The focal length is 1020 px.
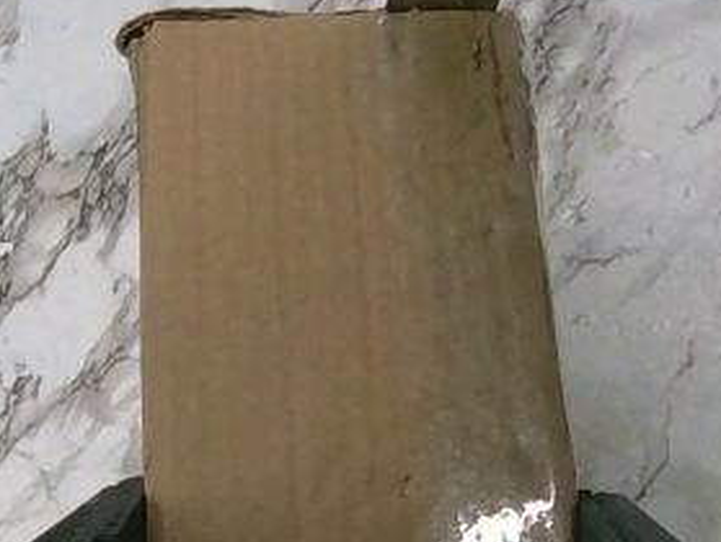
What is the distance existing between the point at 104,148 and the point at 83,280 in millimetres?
53

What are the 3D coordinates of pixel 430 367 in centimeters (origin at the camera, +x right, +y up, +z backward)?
(1.0, -1.4, -14.2)

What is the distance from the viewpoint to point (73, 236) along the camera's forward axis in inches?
15.46

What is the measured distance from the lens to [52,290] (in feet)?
1.269

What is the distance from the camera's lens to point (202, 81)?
157 mm

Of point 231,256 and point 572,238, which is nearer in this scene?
point 231,256

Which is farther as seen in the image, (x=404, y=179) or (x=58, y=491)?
(x=58, y=491)

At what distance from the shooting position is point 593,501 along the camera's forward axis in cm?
13.3

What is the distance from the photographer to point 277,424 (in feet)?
0.458

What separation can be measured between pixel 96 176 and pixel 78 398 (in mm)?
87

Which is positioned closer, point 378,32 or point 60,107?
point 378,32

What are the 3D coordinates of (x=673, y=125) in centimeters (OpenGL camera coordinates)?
(10.3, 4.8, -33.6)

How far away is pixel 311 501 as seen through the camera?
0.447ft

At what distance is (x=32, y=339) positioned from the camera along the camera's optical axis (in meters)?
0.382

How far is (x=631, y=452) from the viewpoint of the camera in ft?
0.995

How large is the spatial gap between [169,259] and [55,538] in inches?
1.78

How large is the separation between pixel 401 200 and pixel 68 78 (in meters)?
0.302

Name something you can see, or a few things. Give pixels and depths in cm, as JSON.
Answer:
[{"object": "express box", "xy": [332, 223], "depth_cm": 14.9}]
